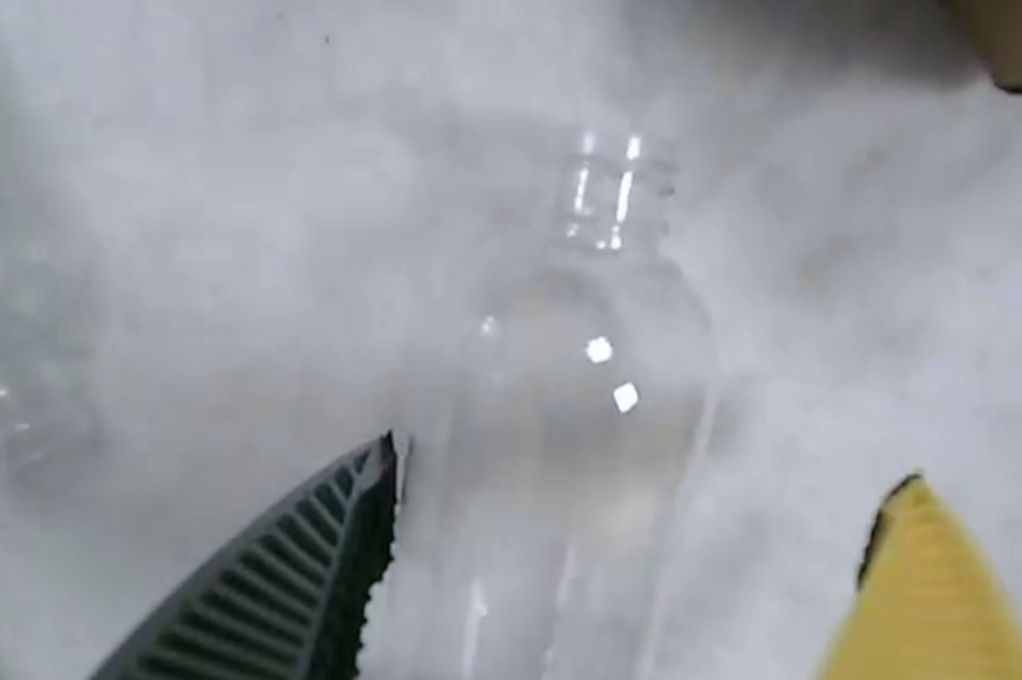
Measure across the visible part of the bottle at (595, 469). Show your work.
Physical size ≈ 4.2 cm
Endpoints: (451, 430), (675, 491)
Apparent size = sqrt((675 - 451)^2 + (491 - 430)^2) = 232 px
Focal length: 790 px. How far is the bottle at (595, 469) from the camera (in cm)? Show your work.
Depth = focal length * physical size / apparent size = 790 * 4.2 / 232 = 14.3 cm
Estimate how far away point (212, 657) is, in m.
0.083
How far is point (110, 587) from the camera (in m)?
0.155
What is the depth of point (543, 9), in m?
0.127
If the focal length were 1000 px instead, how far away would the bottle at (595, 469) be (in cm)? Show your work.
Depth = focal length * physical size / apparent size = 1000 * 4.2 / 232 = 18.1 cm
